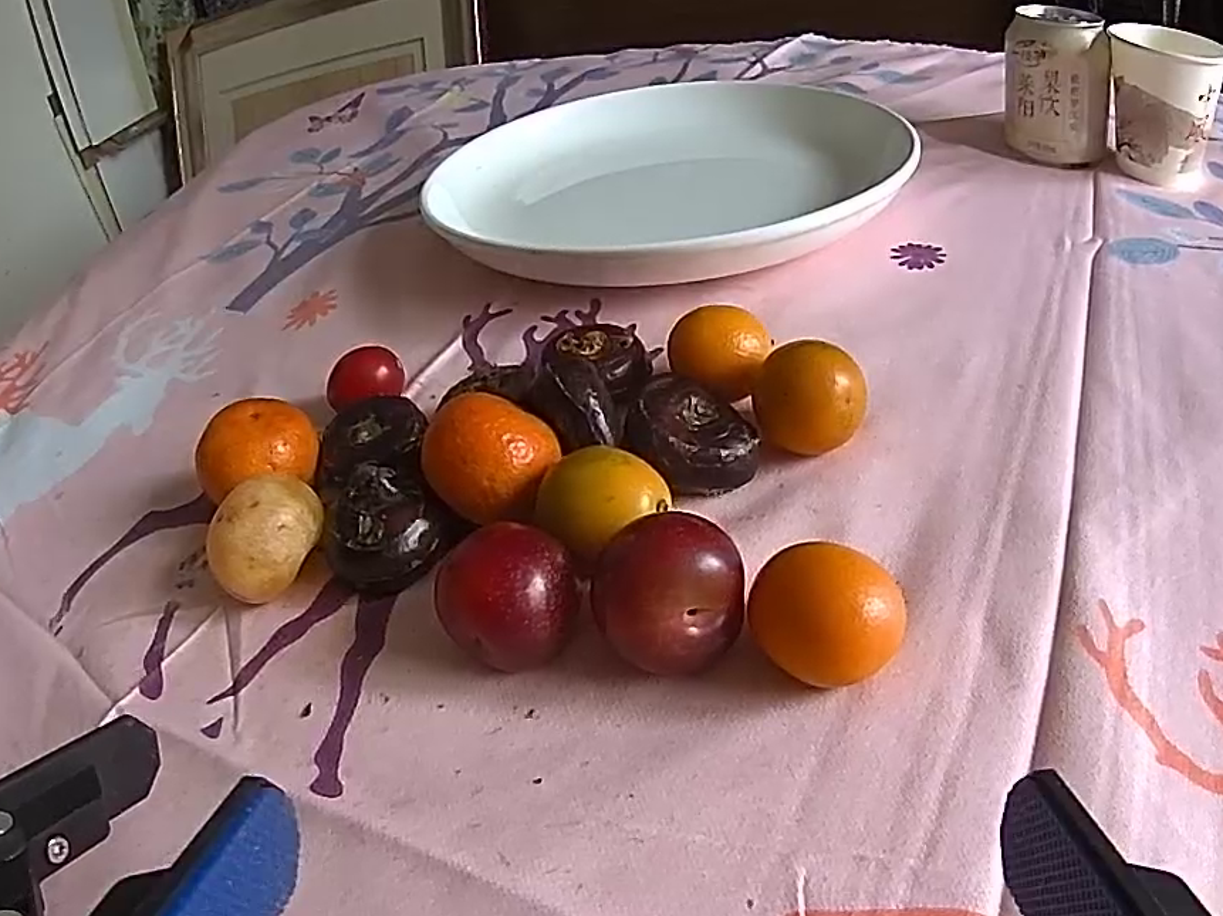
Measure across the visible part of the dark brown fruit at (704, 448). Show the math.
Physical size ≈ 4.5 cm
Edge pixels: (642, 388), (742, 485)
Apparent size = √((742 - 642)² + (485 - 388)²) = 139 px
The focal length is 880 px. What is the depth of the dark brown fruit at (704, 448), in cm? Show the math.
Distance from the camera = focal length × physical size / apparent size = 880 × 4.5 / 139 = 28.5 cm
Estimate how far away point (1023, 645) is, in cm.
21.6
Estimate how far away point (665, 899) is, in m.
0.179
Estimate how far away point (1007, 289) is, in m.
0.345
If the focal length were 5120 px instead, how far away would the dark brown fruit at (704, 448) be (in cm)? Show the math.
Distance from the camera = focal length × physical size / apparent size = 5120 × 4.5 / 139 = 165.8 cm
